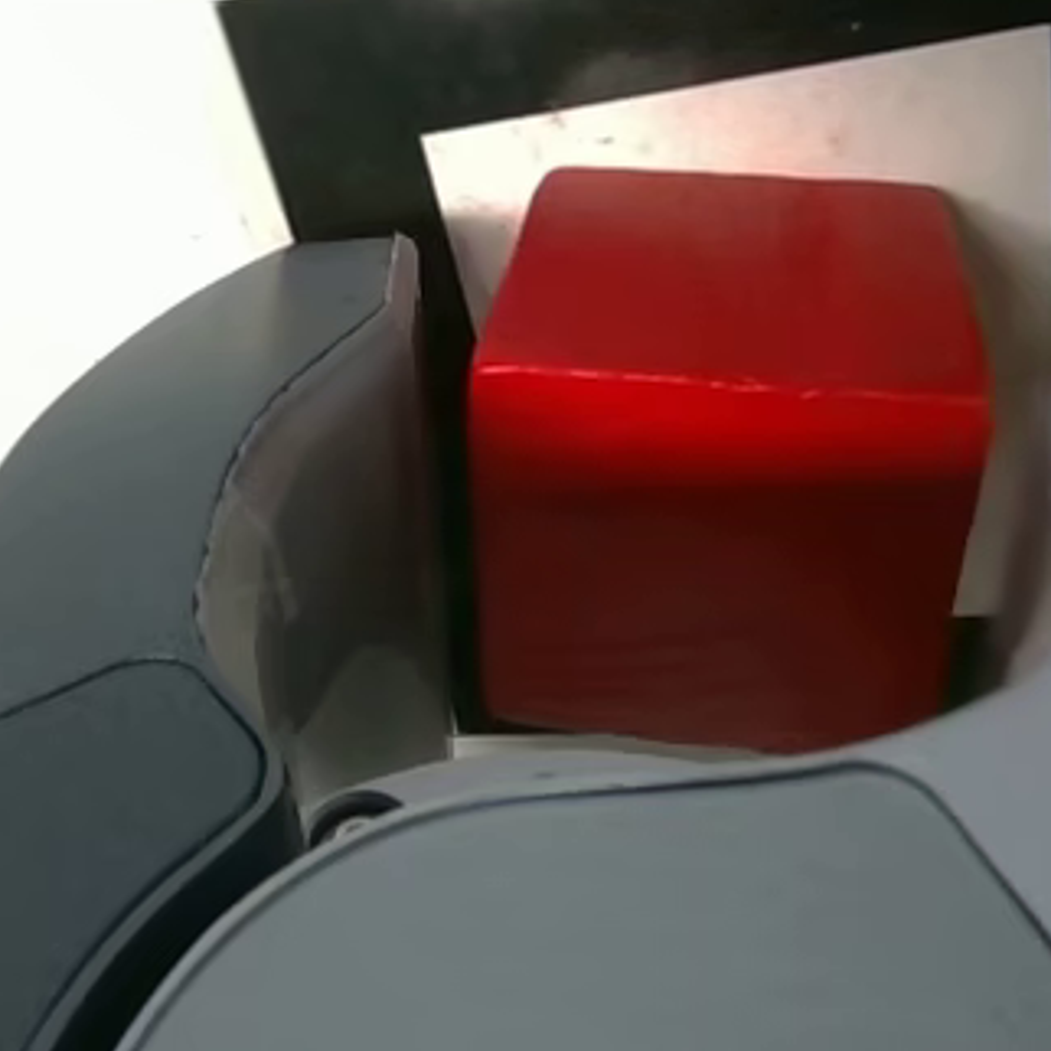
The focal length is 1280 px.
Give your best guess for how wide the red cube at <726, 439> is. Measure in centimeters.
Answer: 4.0
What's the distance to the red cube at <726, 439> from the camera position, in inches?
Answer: 3.9
